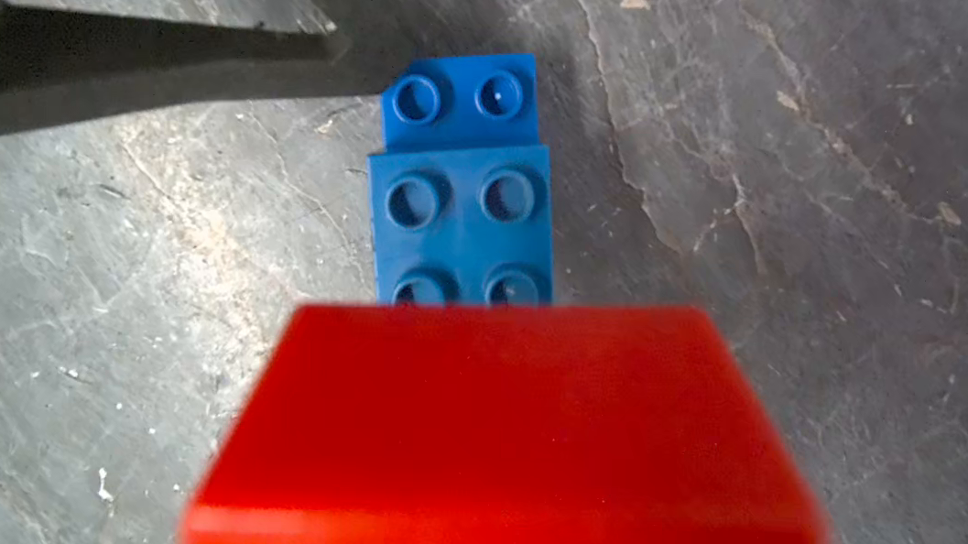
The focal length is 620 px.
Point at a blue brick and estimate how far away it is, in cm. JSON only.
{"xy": [461, 206], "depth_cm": 11.0}
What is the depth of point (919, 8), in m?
0.141
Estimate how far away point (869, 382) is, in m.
0.153
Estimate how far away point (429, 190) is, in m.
0.108
